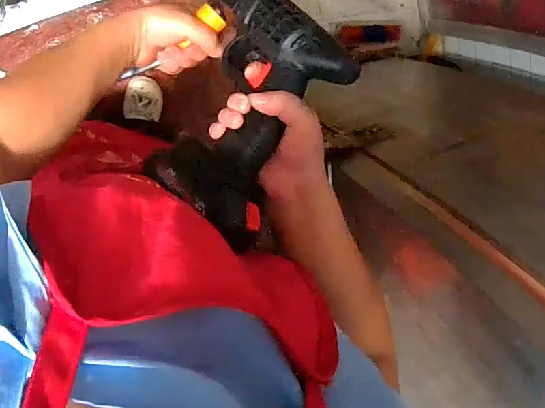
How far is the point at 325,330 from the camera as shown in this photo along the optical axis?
26.7 cm

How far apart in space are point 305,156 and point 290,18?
0.127 metres

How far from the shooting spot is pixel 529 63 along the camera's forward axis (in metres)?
1.120

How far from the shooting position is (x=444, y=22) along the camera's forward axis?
4.362 feet

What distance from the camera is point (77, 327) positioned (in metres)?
0.159

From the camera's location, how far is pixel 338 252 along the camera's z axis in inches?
14.83

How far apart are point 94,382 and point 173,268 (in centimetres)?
6.8

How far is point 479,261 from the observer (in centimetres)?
36.5

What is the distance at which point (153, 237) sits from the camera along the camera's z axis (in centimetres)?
21.8

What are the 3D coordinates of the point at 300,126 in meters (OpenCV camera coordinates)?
(0.025, -0.066, 0.355)

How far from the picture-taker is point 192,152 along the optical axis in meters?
0.371

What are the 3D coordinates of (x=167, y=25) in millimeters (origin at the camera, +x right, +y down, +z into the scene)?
(-100, -178, 381)

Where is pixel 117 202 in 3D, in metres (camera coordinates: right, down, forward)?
(-0.088, -0.001, 0.229)

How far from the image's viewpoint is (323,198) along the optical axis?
1.212ft

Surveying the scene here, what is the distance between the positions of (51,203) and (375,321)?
308 mm
